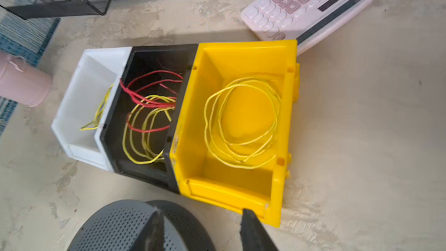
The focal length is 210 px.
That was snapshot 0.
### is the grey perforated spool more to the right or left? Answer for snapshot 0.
Left

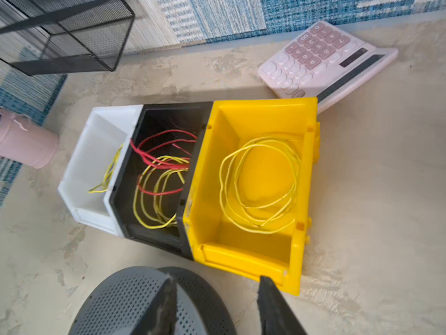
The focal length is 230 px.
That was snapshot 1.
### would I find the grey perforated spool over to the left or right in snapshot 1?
Left

